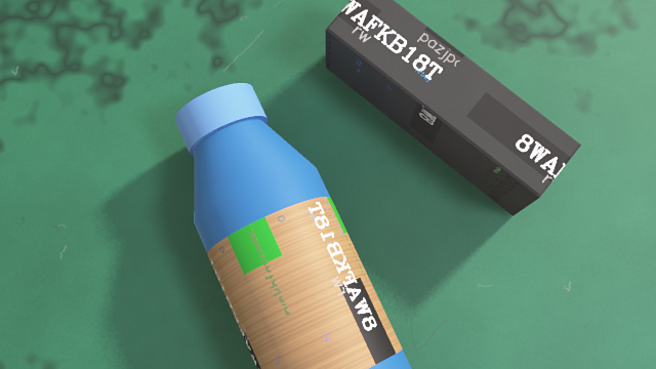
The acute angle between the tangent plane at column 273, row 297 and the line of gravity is 70°.
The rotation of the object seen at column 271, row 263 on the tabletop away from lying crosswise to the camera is 65°.
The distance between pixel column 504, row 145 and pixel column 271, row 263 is 8.6cm.
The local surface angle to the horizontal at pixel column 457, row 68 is 0°.
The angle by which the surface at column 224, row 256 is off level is 48°.
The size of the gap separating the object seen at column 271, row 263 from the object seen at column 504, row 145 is 3.0cm.
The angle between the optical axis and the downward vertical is 11°.
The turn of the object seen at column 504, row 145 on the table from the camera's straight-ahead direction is 50°.
